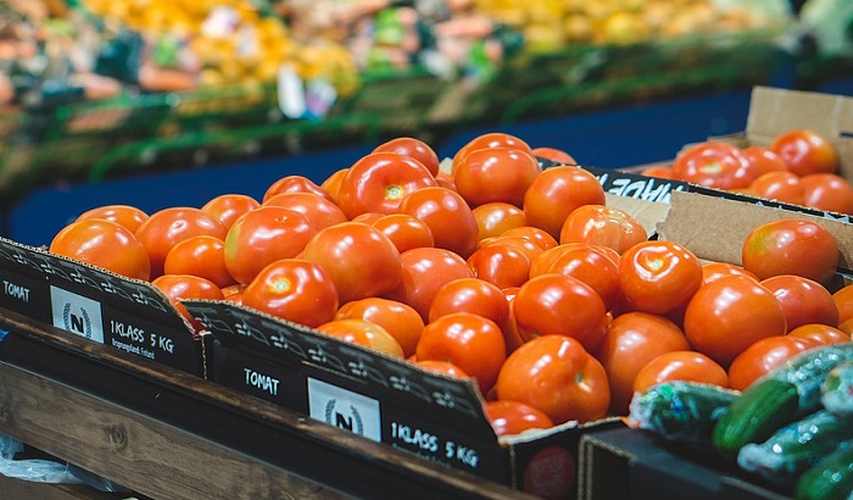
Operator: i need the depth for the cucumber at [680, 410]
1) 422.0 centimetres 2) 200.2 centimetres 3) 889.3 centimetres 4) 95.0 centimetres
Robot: 4) 95.0 centimetres
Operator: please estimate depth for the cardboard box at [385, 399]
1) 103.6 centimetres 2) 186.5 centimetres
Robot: 1) 103.6 centimetres
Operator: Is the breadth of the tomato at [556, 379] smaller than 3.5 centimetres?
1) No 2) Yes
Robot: 1) No
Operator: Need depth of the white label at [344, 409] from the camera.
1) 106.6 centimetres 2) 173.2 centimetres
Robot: 1) 106.6 centimetres
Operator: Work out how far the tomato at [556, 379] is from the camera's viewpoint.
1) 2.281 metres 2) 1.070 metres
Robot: 2) 1.070 metres
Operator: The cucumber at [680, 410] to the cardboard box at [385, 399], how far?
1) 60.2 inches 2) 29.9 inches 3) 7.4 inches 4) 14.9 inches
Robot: 3) 7.4 inches
